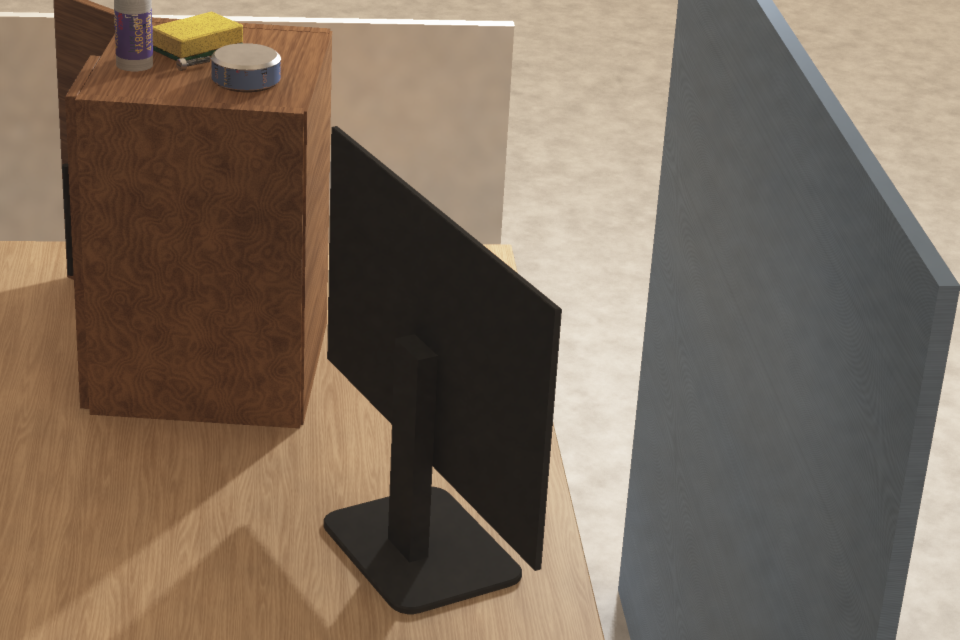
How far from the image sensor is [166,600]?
89.30 inches

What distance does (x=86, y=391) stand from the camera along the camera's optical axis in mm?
2611

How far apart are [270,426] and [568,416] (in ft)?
4.759

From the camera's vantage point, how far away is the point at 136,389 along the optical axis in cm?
259.5

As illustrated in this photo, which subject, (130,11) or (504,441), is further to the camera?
(130,11)

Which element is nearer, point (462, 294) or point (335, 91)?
point (462, 294)

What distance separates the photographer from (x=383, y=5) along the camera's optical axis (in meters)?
6.104

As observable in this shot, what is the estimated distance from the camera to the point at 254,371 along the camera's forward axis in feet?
8.450

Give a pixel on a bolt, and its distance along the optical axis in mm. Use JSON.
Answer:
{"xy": [185, 64], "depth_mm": 2504}

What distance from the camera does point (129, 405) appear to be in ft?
8.553

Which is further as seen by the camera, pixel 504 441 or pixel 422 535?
pixel 422 535

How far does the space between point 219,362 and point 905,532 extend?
0.988 meters

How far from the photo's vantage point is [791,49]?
7.693 feet

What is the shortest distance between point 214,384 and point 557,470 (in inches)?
17.91

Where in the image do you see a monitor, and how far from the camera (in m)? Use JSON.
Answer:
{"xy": [438, 389], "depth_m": 2.245}

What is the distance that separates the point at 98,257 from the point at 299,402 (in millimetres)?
317

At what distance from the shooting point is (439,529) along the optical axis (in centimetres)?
240.5

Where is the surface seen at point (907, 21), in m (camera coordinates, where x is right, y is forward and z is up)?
(1.325, 6.225, 0.925)

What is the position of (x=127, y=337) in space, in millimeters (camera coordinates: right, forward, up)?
(-449, 2560, -22)
